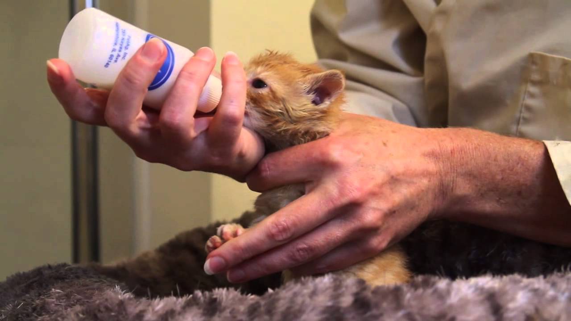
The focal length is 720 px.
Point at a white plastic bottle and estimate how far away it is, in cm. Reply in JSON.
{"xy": [113, 51], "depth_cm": 42.4}
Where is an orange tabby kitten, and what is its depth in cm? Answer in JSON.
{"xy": [293, 123], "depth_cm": 50.9}
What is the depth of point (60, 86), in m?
0.431
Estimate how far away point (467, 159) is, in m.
0.506
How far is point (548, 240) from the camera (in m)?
0.524
